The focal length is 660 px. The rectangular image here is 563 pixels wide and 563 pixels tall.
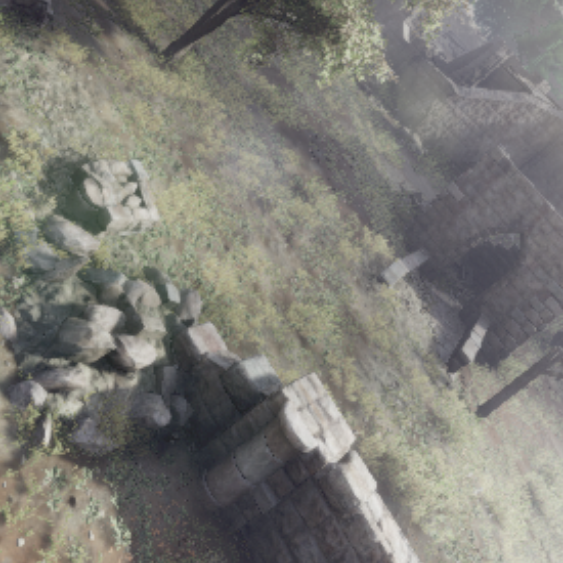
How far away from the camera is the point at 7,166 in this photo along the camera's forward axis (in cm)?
1151

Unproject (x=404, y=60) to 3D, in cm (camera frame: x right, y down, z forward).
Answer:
(777, -1397, 3900)

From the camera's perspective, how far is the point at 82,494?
9710 mm

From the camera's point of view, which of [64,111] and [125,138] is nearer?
[64,111]

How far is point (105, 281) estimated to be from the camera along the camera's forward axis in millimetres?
11322

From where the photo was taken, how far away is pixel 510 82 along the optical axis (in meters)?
44.8

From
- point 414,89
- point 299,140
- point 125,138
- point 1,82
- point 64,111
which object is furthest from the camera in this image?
point 414,89

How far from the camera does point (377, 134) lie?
3220 centimetres

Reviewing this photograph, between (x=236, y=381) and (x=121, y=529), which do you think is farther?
(x=236, y=381)

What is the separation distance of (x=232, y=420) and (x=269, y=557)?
205 cm

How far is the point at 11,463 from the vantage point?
9.17 m

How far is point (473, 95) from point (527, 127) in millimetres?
5255

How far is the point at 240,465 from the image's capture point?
1087 cm

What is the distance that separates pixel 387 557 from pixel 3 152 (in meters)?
8.91

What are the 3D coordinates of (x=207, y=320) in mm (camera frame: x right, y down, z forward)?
(-1361, 614, 13412)

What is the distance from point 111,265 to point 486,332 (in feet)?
53.7

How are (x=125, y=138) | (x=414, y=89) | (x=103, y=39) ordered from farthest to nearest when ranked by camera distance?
(x=414, y=89) → (x=103, y=39) → (x=125, y=138)

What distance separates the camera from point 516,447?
2260 cm

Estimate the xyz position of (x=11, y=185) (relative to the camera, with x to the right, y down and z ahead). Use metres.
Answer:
(-4.45, -1.71, 11.37)

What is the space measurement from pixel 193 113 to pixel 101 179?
20.6 ft

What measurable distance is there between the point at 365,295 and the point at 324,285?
1.52m

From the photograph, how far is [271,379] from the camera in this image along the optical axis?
11714 millimetres

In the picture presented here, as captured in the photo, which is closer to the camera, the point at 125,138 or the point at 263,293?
the point at 125,138
